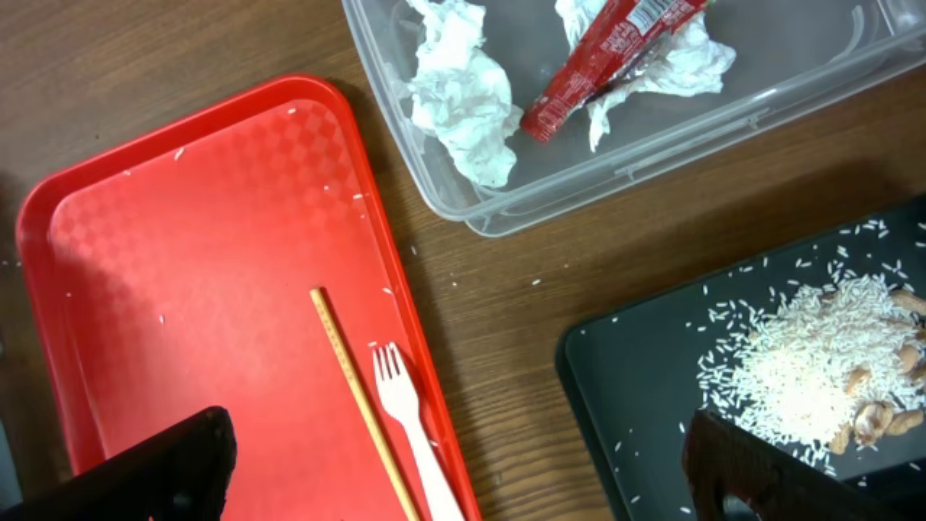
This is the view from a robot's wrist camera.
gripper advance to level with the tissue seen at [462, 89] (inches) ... 10
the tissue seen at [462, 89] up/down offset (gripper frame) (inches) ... up 2
